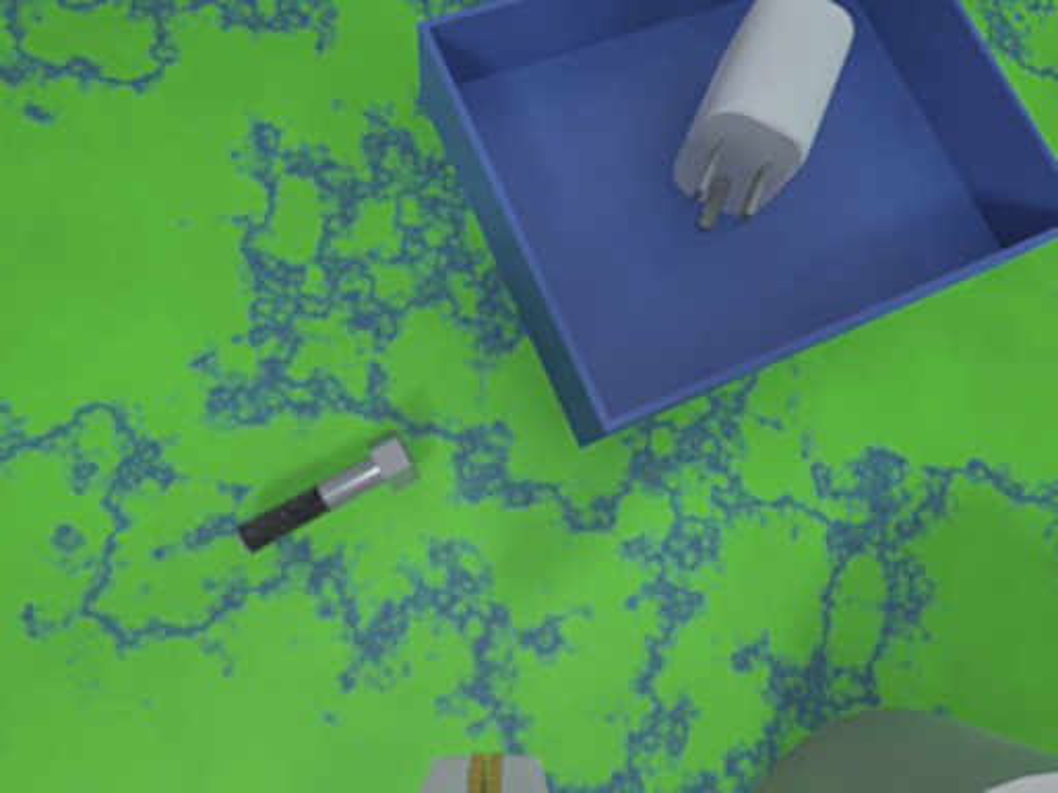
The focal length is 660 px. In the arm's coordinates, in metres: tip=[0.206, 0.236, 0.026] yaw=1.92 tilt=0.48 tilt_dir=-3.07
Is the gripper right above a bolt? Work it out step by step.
Bolt: pixel (333, 492)
Spot straight below the gripper: (478, 724)
Gap right in the image ≈ -0.034 m
Gap up in the image ≈ 0.053 m
Image right, in the arm's axes = (cos(yaw), sin(yaw)) = (cos(1.92), sin(1.92)) = (-0.342, 0.940)
Image up, in the arm's axes = (-sin(yaw), cos(yaw)) = (-0.940, -0.342)
Move = gap right × image right + gap up × image up = -0.034 × (-0.342, 0.940) + 0.053 × (-0.940, -0.342) = (-0.038, -0.050) m
Target = tip + move = (0.206, 0.236) + (-0.038, -0.050) = (0.168, 0.186) m
Distance to move = √((-0.038)² + (-0.050)²) = 0.063 m
Lined up (within 0.02 m)? 0.063 ≥ 0.02, so no
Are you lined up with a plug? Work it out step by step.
Plug: pixel (763, 106)
Spot straight below the gripper: (478, 724)
Gap right in the image ≈ 0.062 m
Gap up in the image ≈ 0.139 m
Image right, in the arm's axes = (cos(yaw), sin(yaw)) = (cos(1.92), sin(1.92)) = (-0.342, 0.940)
Image up, in the arm's axes = (-sin(yaw), cos(yaw)) = (-0.940, -0.342)
Move = gap right × image right + gap up × image up = 0.062 × (-0.342, 0.940) + 0.139 × (-0.940, -0.342) = (-0.152, 0.011) m
Target = tip + move = (0.206, 0.236) + (-0.152, 0.011) = (0.054, 0.247) m
Distance to move = √((-0.152)² + 0.011²) = 0.152 m
Lined up (within 0.02 m)? 0.152 ≥ 0.02, so no
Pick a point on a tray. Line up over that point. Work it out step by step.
Tray: pixel (620, 217)
Spot straight below the gripper: (478, 724)
Gap right in the image ≈ 0.039 m
Gap up in the image ≈ 0.130 m
Image right, in the arm's axes = (cos(yaw), sin(yaw)) = (cos(1.92), sin(1.92)) = (-0.342, 0.940)
Image up, in the arm's axes = (-sin(yaw), cos(yaw)) = (-0.940, -0.342)
Move = gap right × image right + gap up × image up = 0.039 × (-0.342, 0.940) + 0.130 × (-0.940, -0.342) = (-0.136, -0.008) m
Target = tip + move = (0.206, 0.236) + (-0.136, -0.008) = (0.070, 0.228) m
Distance to move = √((-0.136)² + (-0.008)²) = 0.136 m
Lined up before the move (within 0.02 m)? 0.136 ≥ 0.02, so no
